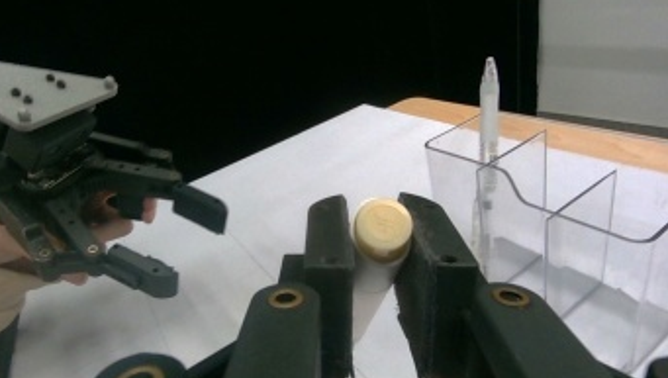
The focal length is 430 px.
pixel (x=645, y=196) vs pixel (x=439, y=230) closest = pixel (x=439, y=230)
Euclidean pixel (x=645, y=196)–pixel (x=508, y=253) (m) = 0.073
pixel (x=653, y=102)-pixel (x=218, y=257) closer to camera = pixel (x=218, y=257)
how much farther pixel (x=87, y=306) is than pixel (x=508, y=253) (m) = 0.133
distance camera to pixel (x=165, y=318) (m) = 0.333
